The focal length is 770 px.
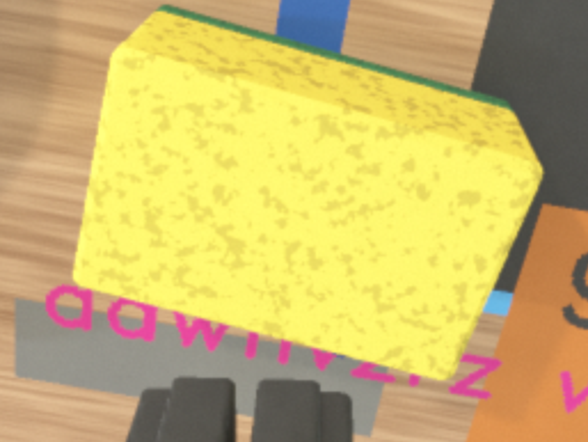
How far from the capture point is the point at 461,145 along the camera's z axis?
6.17 inches

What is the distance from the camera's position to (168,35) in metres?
0.165

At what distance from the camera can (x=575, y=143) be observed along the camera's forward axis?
0.195 metres

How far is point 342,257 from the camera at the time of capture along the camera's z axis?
0.170 metres

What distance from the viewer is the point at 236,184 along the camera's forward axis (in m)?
0.164

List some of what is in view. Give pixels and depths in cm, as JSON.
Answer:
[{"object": "sponge", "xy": [300, 193], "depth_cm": 16.3}]

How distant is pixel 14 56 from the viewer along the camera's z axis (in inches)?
7.69

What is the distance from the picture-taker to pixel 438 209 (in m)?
0.163
